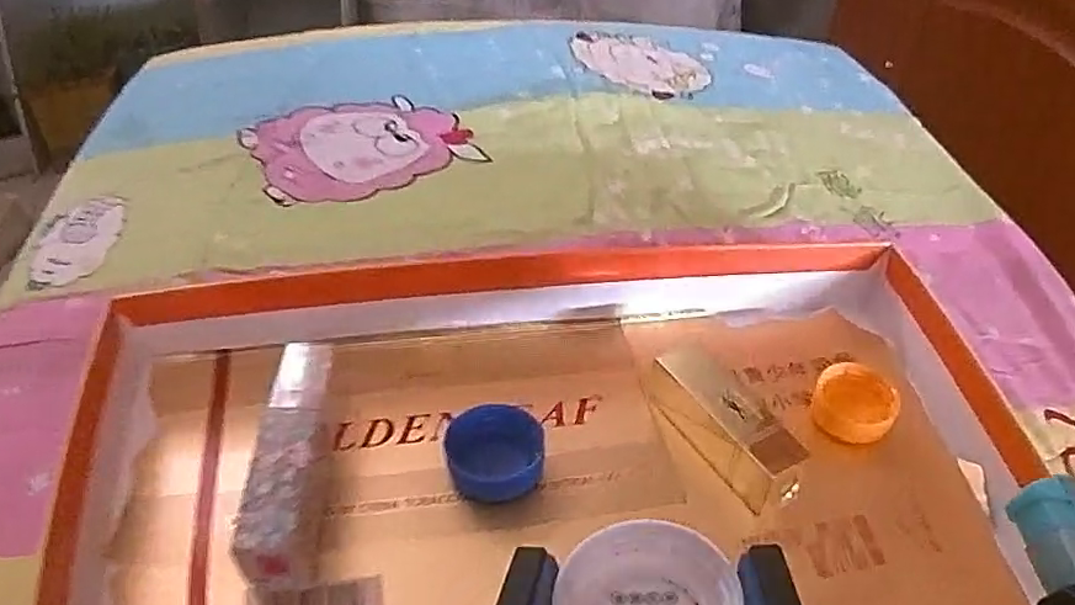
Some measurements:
depth check: the sheep-print cloth vs the gold box, which is farther
Use a full sentence.
=> Between the sheep-print cloth and the gold box, the greater distance from the camera belongs to the sheep-print cloth.
What distance separates the blue cap at x=490, y=444 from the camera? Use a full sentence.
=> Judging by eye, the blue cap at x=490, y=444 is 22.5 cm from the camera.
Confirm or deny: the gold box is wider than 6 cm. (yes/no)
=> No.
How long is the gold box? Use a full sentence.
=> The physical length of the gold box comes to roughly 6.2 cm.
Can the hand, opened 1 cm, get around the blue cap at x=490, y=444? (yes/no)
=> No.
